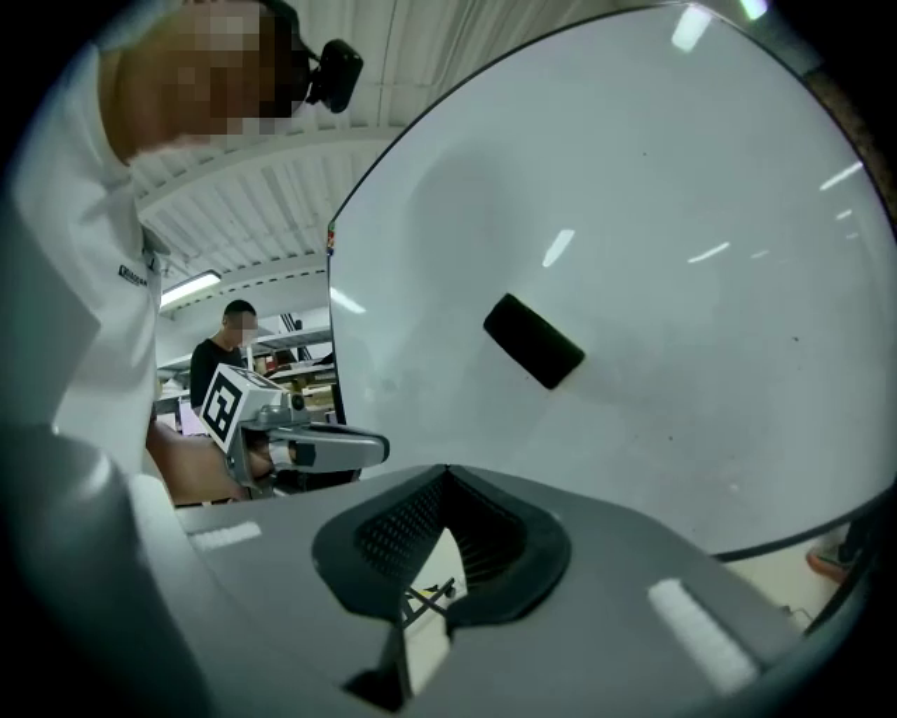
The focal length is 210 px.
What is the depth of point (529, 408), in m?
0.254
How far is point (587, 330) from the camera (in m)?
0.209
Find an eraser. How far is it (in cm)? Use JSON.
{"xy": [534, 340], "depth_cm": 24.4}
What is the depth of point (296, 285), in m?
2.418
